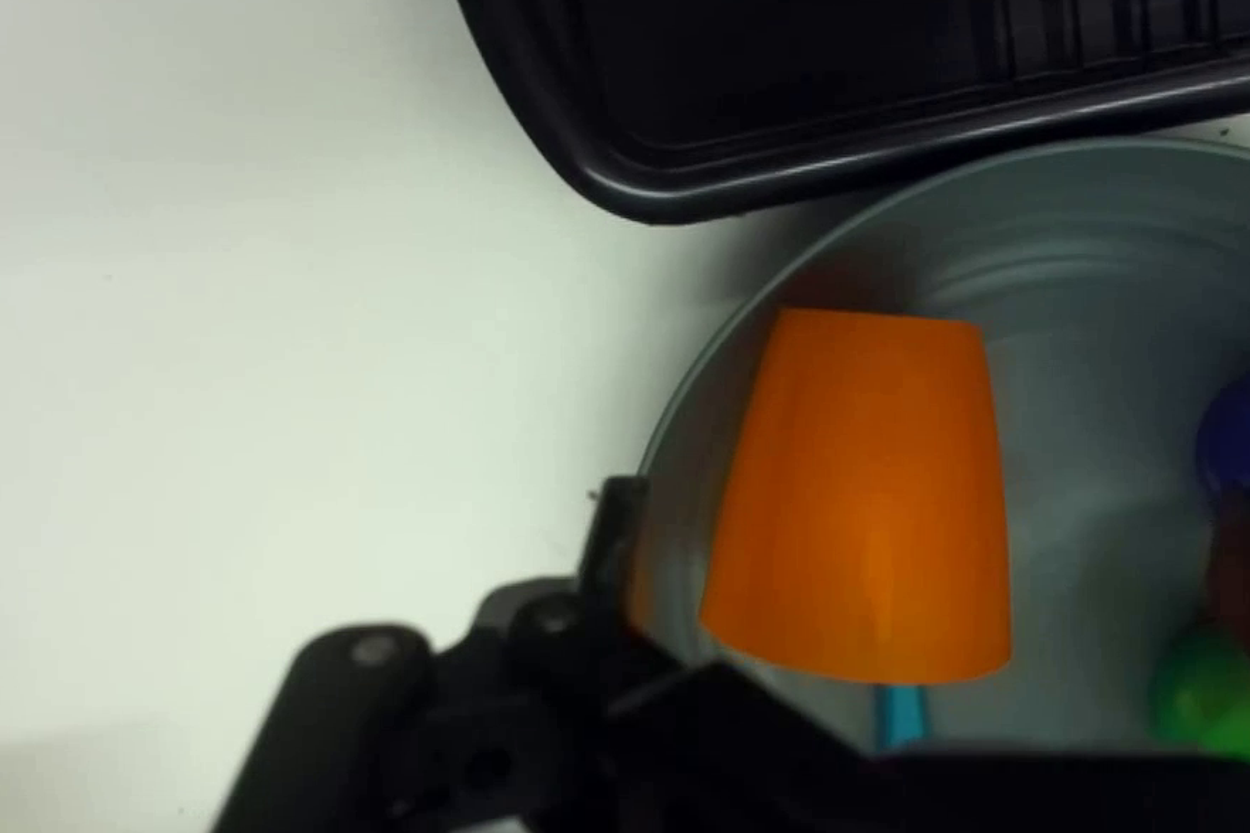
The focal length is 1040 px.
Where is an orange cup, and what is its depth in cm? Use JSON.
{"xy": [870, 490], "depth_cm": 23.0}
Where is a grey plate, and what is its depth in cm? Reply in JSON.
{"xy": [1118, 291], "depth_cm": 27.9}
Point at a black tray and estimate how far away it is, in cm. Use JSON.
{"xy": [778, 173], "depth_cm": 24.9}
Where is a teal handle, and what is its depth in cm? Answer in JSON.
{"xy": [902, 716], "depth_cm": 31.7}
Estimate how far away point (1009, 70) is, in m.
0.267
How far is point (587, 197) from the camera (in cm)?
25.4
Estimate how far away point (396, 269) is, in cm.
28.4
